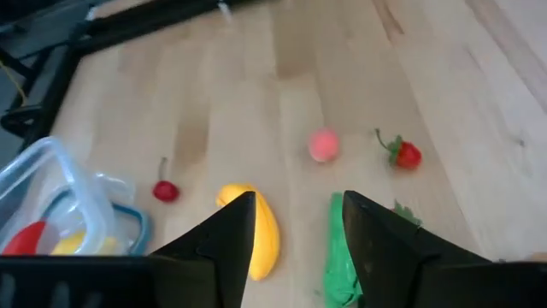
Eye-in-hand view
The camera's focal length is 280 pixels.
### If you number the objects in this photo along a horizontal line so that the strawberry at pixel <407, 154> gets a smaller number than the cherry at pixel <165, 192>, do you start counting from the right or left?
right

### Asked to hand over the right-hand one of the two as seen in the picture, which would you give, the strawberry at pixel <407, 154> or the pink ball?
the strawberry

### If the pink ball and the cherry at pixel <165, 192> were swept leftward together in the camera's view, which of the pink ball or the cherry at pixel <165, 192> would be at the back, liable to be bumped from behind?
the pink ball

